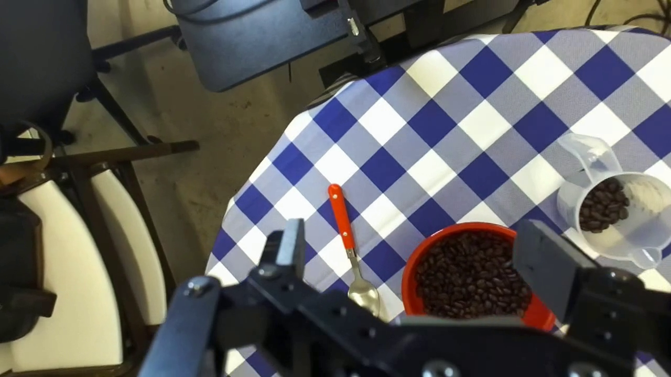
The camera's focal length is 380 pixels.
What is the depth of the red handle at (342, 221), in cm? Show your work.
Physical size: about 8.5 cm
Opposite edges: (333, 184), (349, 248)
Apparent size = sqrt((349 - 333)^2 + (248 - 184)^2) = 66 px
Depth = focal length * physical size / apparent size = 380 * 8.5 / 66 = 48.9 cm
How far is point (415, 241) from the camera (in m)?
0.483
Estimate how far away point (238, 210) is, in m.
0.534
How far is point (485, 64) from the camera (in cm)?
43.4
